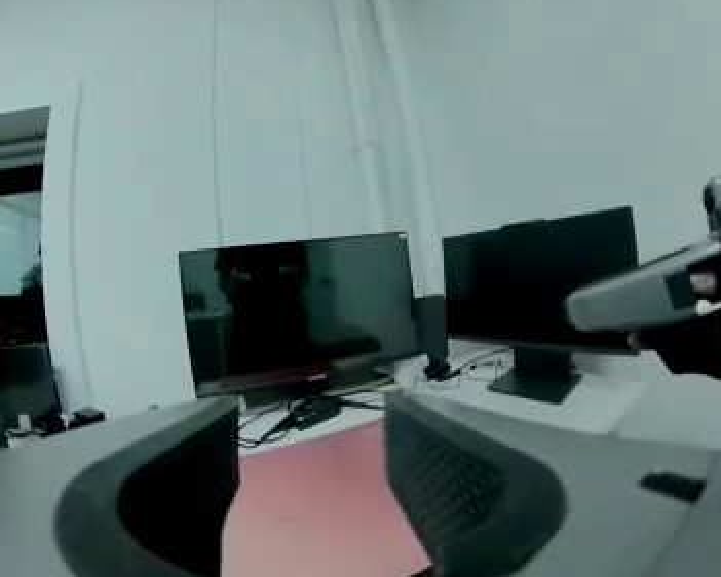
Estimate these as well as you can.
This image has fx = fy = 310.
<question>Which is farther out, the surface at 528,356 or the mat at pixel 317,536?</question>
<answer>Farther: the surface at 528,356</answer>
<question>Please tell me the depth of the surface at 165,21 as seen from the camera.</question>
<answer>That's 0.742 meters.</answer>
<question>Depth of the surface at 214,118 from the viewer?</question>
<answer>0.855 meters or so.</answer>
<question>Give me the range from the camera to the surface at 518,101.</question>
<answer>It's roughly 0.947 meters from the lens.</answer>
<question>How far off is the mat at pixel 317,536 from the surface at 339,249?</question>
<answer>My estimate is 0.628 meters.</answer>
